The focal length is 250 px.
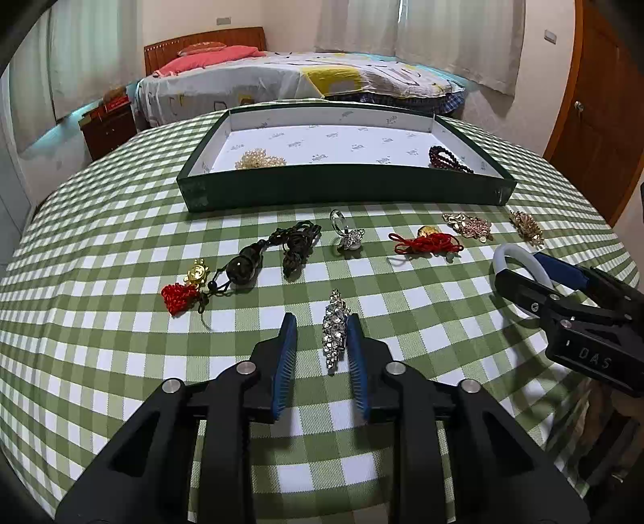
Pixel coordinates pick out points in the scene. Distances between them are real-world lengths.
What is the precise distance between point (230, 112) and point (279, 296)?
307mm

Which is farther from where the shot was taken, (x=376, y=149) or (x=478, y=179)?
(x=376, y=149)

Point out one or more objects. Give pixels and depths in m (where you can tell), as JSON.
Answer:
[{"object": "silver ring", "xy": [348, 236]}, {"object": "dark cord pendant", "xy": [294, 244]}, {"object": "red knot cord", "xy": [429, 244]}, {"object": "green tray", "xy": [346, 188], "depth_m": 0.194}, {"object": "silver rhinestone clip", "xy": [335, 327], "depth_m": 0.127}]

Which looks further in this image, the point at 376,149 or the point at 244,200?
the point at 376,149

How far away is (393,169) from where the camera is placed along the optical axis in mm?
183

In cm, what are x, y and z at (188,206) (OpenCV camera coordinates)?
(-11.3, -4.5, 18.4)

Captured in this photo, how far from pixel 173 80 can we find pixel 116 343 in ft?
4.783

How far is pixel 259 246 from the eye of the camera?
157 millimetres

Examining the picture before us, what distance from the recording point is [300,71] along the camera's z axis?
1.553ft

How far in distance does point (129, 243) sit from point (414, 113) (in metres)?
0.421

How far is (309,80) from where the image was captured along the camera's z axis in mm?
484

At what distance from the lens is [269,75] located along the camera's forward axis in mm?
525

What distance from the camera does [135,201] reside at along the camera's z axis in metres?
0.207

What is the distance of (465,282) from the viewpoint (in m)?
0.154

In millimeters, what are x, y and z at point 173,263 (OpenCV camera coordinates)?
(-107, 2, 156)

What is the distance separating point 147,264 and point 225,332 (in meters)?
0.091

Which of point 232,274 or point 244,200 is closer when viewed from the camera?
point 232,274

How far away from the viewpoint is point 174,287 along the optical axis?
131mm
